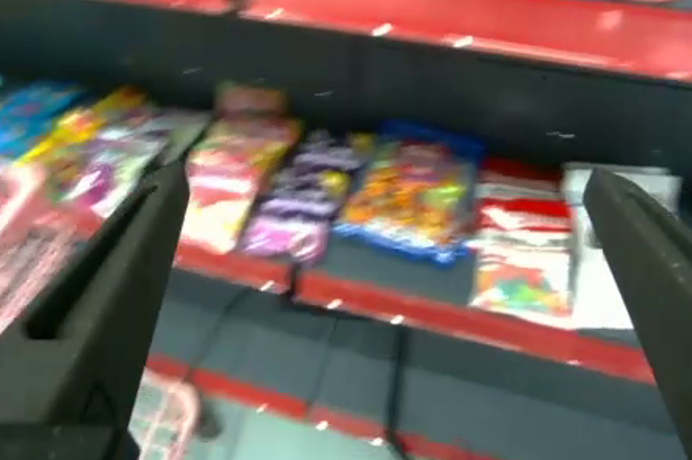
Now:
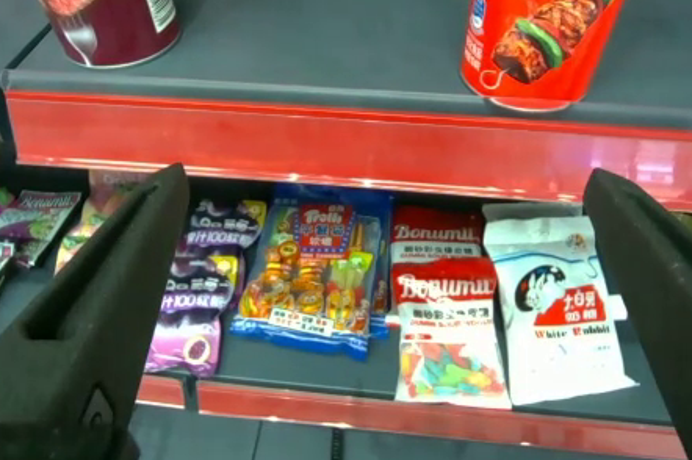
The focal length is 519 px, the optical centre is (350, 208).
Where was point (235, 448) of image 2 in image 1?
[305, 362]
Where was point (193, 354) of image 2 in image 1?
[299, 247]
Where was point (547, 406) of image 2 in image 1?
[604, 331]
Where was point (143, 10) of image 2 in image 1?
out of view
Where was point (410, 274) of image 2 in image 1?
[494, 207]
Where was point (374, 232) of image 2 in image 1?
[465, 170]
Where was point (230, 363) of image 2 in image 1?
[329, 259]
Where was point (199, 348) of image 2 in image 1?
[306, 242]
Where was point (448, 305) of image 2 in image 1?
[525, 235]
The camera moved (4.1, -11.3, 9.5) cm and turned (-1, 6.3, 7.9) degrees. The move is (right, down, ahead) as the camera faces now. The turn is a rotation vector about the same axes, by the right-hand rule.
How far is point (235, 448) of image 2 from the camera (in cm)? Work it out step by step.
Same point in image 1: (305, 362)
Lens distortion: small
Corrected for the turn = (305, 362) rotated by (1, -6.3, -7.9) degrees = (269, 363)
Shift in y = 363 - 448 = -85 px
Pixels from centre = 363 - 208 = 155 px
Depth = (focal length * move down - pixels from centre * move ahead) / shift = (519 * (-11.3) - 155 * 9.5) / (-85) = (-5864.7 - 1472.5) / (-85) = -7337.2 / (-85) = 86.3 cm
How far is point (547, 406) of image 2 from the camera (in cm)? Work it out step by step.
Same point in image 1: (604, 331)
Lens distortion: small
Corrected for the turn = (604, 331) rotated by (1, -6.3, -7.9) degrees = (549, 286)
Shift in y = 286 - 406 = -120 px
Pixels from centre = 286 - 208 = 78 px
Depth = (focal length * move down - pixels from centre * move ahead) / shift = (519 * (-11.3) - 78 * 9.5) / (-120) = (-5864.7 - 741) / (-120) = -6605.7 / (-120) = 55.0 cm
